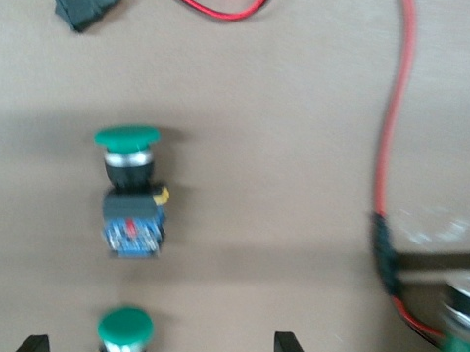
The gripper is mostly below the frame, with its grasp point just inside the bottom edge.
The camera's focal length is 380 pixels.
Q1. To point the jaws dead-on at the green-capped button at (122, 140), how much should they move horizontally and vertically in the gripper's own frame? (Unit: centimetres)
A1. left by 2.6, up by 9.0

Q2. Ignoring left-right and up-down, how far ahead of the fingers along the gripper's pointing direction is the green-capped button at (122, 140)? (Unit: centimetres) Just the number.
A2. 5.7

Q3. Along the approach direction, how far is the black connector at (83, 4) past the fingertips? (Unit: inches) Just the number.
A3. 2.4

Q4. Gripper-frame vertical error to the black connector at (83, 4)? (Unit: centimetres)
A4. up by 16.6

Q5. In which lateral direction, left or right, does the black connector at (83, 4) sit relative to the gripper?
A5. left

